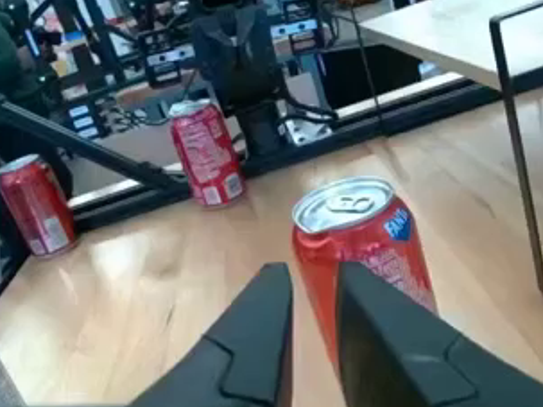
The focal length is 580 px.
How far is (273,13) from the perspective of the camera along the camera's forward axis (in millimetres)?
608

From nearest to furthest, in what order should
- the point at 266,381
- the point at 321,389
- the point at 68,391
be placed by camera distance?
the point at 266,381, the point at 321,389, the point at 68,391

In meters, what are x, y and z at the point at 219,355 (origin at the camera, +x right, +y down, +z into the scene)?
(-0.006, 0.018, 0.069)

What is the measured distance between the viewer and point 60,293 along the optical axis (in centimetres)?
62.6

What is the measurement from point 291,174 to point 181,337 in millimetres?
320

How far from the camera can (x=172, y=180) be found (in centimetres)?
76.5

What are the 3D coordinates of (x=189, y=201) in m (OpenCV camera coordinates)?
(-0.109, -0.003, 0.765)

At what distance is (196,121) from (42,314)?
0.860 ft

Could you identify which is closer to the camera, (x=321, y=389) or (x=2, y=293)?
(x=321, y=389)

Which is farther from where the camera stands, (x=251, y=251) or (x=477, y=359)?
(x=251, y=251)

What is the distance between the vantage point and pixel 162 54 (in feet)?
1.907

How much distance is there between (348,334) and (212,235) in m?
0.546

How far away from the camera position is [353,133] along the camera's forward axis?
76.0cm

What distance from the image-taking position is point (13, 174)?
0.700m

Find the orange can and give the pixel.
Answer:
(364,241)

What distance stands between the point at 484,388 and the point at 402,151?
0.645 metres

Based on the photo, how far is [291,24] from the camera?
1.986 feet

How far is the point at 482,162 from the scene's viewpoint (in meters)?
0.589
